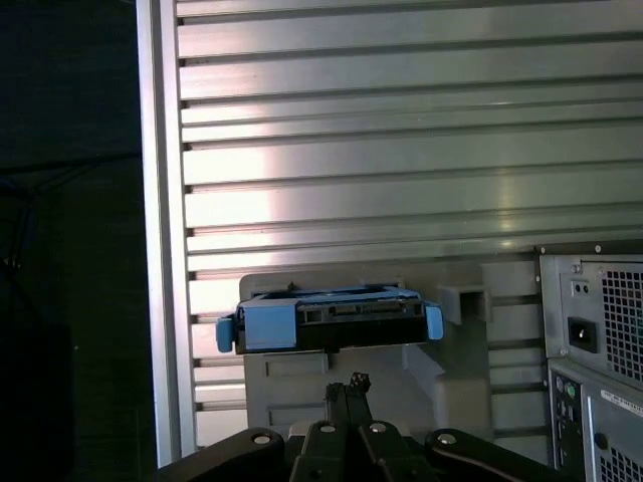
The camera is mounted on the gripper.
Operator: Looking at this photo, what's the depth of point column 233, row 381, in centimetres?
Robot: 36.0 centimetres
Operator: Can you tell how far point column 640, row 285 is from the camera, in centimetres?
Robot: 25.9 centimetres
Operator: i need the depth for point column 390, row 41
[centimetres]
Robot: 36.6 centimetres
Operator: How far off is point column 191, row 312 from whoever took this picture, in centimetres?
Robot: 36.3 centimetres
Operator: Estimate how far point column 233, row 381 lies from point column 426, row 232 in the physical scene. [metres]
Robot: 0.221 metres
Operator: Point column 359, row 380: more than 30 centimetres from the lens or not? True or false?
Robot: False
